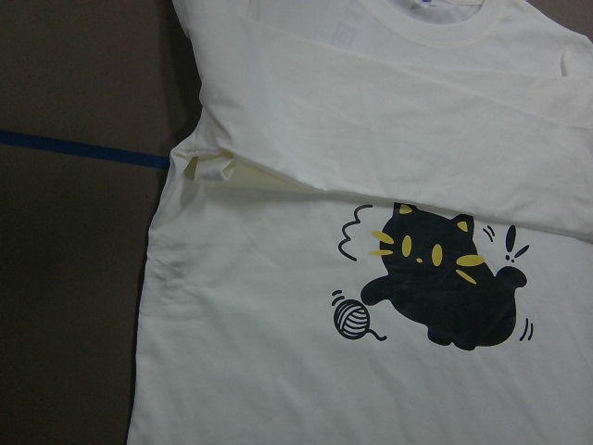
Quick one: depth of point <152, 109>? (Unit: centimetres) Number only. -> 33.7
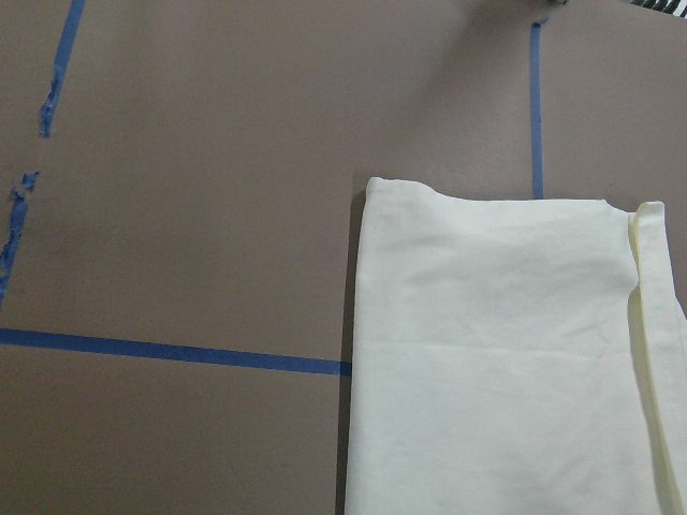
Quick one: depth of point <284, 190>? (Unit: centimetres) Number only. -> 38.6
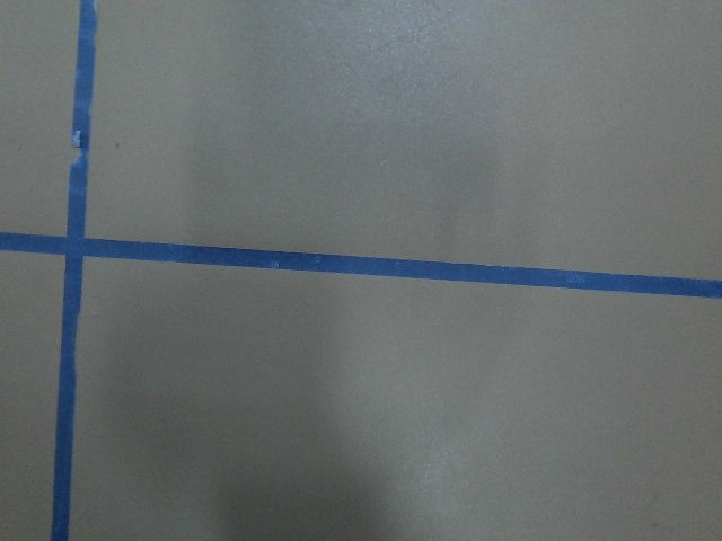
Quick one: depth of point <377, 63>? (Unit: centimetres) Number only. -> 28.9
